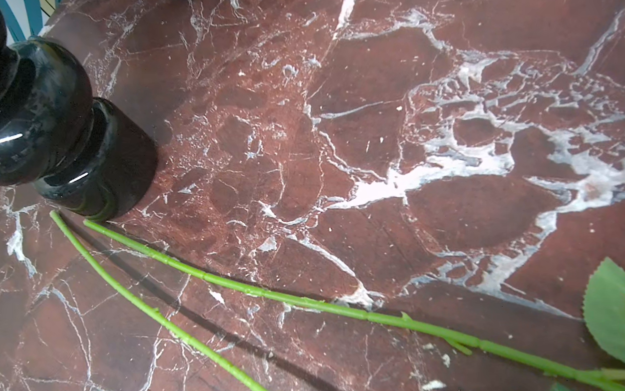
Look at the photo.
What's the z-distance of pixel <2, 98> from the camera? Reply in plain English.
Answer: It's roughly 19.9 cm from the lens.
Depth to pixel <579, 283>, please. Reply in plain English.
Answer: That's 17.5 cm.
Roughly how far is pixel <579, 283> from pixel <413, 73> in the actual scene? Reply in plain English.
Answer: Approximately 16.1 cm.
Looking at this photo, what's the depth of pixel <259, 97>? Reply in plain English.
Answer: Around 29.5 cm.
Camera-to-pixel <159, 98> range? Reply in plain English.
Answer: The camera is 33.7 cm from pixel <159, 98>.
Is the distance from the camera to pixel <168, 22> smaller than the distance from the camera to pixel <413, 73>?
Answer: nope
Work out how far pixel <74, 233> is from the camera's viewpoint. Reply in plain English.
Answer: Estimated at 29.7 cm.
